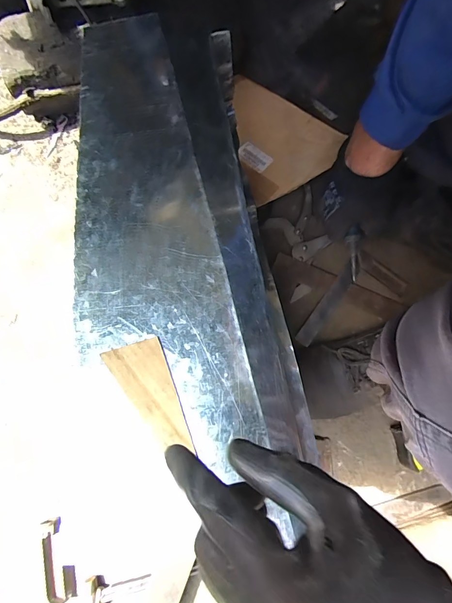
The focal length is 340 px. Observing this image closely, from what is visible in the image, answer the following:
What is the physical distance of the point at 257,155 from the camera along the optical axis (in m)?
0.613

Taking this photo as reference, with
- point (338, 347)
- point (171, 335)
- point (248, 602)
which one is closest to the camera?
point (248, 602)

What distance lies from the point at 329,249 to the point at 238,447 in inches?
18.91

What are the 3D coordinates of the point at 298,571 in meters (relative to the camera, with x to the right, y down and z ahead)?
(0.033, 0.125, 0.160)

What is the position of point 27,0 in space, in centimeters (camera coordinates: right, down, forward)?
(-34.4, -52.1, 57.7)

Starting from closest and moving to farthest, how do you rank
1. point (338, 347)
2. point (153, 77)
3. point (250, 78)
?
point (153, 77)
point (338, 347)
point (250, 78)

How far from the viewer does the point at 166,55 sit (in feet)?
1.240

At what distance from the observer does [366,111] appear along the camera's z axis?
36.1cm

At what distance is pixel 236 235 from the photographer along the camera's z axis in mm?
356

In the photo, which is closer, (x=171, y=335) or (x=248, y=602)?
(x=248, y=602)

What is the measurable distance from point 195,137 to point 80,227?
158mm

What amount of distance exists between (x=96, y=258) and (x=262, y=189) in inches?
13.62

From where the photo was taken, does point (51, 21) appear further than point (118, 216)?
Yes

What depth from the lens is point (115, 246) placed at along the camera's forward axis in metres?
0.348

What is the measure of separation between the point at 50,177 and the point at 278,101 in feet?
1.484

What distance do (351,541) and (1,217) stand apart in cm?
69.2

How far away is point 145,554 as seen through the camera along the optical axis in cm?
52.3

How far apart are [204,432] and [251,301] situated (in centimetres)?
13.5

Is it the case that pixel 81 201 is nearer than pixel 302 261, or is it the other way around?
pixel 81 201

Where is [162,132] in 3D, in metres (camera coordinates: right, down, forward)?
(-0.070, -0.186, 0.369)

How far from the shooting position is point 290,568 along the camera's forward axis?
0.528ft

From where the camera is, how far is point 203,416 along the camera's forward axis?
323 mm

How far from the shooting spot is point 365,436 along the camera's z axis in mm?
577
